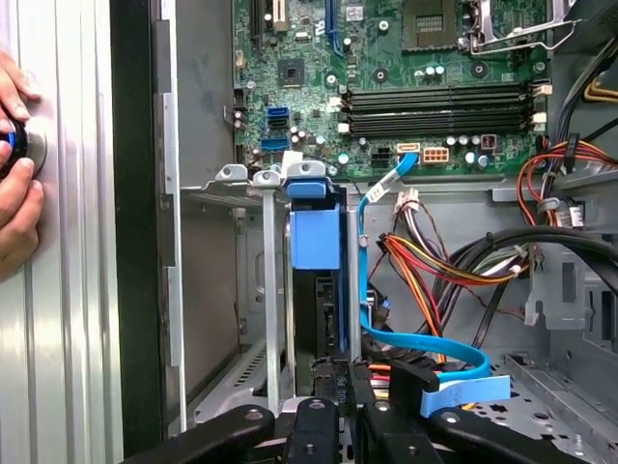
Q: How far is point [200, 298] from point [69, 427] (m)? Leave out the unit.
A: 0.243
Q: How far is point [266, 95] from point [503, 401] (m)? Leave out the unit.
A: 0.281
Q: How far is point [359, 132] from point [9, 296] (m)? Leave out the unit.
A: 0.365
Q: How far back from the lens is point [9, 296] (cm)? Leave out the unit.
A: 36.6
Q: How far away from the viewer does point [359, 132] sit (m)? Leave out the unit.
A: 0.300
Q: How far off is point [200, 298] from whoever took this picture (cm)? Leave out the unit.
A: 24.5
